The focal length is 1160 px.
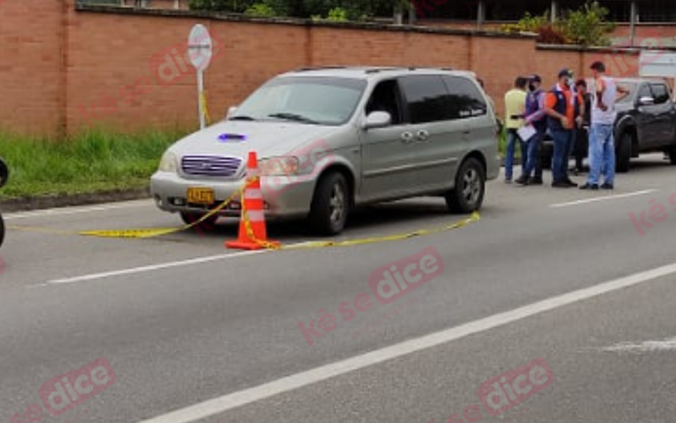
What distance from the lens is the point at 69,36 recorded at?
19225 millimetres

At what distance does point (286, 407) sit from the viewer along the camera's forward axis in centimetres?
574

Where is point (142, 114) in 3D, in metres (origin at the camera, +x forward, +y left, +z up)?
(20.60, 3.40, 1.72)

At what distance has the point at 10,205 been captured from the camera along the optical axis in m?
14.1

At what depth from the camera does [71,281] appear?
30.0 ft

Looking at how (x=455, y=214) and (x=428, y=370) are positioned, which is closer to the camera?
(x=428, y=370)

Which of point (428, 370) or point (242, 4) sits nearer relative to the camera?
point (428, 370)

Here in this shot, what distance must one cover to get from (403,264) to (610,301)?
2.11 meters

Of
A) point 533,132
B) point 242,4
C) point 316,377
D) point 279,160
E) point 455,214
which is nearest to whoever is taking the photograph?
point 316,377

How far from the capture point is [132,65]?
66.9 ft

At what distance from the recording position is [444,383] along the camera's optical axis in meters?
6.19

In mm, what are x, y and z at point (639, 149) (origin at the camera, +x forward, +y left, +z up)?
(21868, -5817, 1183)

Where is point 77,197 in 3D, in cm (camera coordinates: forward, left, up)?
(1489, 323, 19)

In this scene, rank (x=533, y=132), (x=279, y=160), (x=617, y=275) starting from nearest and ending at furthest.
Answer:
1. (x=617, y=275)
2. (x=279, y=160)
3. (x=533, y=132)

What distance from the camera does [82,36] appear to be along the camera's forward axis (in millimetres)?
19457

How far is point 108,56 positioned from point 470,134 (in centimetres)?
810

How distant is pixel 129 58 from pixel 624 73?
20946 millimetres

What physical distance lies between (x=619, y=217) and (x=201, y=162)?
5118mm

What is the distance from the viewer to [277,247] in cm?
1090

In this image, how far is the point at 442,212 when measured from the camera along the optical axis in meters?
14.1

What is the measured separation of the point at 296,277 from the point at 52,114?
1087 cm

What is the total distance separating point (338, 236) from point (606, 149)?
270 inches

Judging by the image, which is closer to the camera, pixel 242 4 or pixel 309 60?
pixel 309 60
